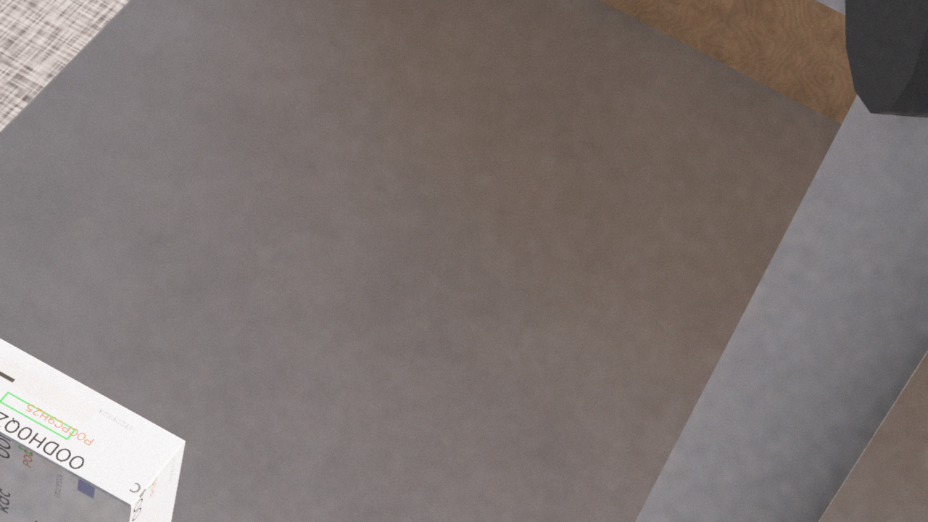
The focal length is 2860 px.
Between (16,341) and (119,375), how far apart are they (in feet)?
0.17

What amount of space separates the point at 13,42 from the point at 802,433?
2.08 meters

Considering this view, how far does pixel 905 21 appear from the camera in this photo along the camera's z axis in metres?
0.63

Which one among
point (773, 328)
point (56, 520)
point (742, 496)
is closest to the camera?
point (773, 328)

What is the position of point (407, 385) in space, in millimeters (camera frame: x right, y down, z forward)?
(-27, 60, 1370)

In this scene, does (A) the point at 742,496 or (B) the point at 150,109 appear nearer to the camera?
(A) the point at 742,496

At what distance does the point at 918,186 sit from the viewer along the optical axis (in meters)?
0.68

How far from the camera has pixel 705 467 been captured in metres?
0.81

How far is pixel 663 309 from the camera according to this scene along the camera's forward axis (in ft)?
4.69

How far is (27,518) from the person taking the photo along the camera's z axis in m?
1.11

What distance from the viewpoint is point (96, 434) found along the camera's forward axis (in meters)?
1.09

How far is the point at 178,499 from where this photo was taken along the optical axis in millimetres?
1304

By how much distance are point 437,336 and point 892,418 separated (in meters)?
0.23

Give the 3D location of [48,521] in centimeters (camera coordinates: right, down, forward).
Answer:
(-16.1, 10.1, 110.9)

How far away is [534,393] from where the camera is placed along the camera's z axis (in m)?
1.38

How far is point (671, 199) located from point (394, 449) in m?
0.23

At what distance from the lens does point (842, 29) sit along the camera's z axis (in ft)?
4.91

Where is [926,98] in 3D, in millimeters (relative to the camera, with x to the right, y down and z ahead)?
(102, -36, 629)

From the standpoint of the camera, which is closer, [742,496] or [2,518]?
[742,496]

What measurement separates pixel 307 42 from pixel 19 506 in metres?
0.46

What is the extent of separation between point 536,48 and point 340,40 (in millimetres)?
107

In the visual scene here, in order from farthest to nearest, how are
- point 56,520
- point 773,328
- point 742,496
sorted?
point 56,520 → point 742,496 → point 773,328
